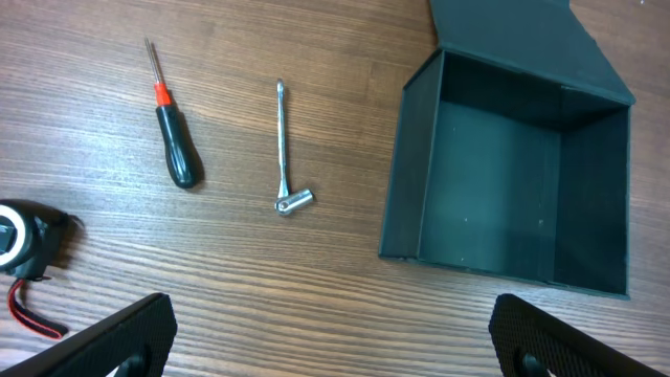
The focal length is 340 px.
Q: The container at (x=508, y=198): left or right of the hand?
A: Right
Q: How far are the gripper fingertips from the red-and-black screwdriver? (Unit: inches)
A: Approx. 9.6 in
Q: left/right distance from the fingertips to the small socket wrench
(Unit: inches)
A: 1.5 in to the left
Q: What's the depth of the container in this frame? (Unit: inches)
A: Approx. 14.3 in
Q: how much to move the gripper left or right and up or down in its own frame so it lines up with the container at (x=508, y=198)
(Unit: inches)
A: 7.3 in to the right, 3.8 in down
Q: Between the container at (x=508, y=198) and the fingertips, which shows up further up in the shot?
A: The container at (x=508, y=198)
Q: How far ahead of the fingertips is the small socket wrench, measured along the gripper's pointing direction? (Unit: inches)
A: Approx. 7.9 in
